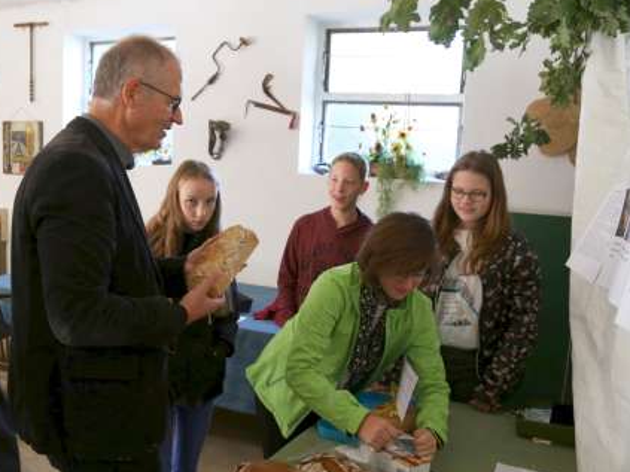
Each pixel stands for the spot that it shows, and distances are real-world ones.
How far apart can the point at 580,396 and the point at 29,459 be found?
9.04 ft

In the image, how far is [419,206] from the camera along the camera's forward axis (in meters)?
3.87

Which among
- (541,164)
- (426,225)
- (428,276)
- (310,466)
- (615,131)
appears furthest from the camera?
(541,164)

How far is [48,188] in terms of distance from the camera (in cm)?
125

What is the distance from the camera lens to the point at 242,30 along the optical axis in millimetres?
4134

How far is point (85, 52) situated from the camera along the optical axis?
16.1 ft

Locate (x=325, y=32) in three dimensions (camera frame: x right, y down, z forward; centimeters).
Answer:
(6, -130, 419)

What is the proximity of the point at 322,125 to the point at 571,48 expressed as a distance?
9.34 ft

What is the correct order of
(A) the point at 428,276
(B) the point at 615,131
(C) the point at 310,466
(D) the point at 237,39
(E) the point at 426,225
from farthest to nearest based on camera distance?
1. (D) the point at 237,39
2. (A) the point at 428,276
3. (E) the point at 426,225
4. (C) the point at 310,466
5. (B) the point at 615,131

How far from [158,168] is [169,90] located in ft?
10.6

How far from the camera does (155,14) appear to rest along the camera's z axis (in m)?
4.40

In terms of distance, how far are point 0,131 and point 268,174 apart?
2.42 meters

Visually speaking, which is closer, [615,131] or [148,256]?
[615,131]

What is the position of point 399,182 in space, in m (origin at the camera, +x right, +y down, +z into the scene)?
(0.49, -0.31, 3.86)

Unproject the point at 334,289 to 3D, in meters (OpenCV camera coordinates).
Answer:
(0.05, 0.13, 1.61)

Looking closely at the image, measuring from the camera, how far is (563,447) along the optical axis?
67.6 inches

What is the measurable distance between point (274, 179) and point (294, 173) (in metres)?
0.14

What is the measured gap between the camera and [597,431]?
1.01m

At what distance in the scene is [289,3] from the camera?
13.2 ft

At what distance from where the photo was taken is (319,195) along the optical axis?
4.07m

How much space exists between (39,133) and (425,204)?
3005 mm

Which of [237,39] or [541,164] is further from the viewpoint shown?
[237,39]

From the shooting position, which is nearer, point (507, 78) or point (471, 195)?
point (471, 195)
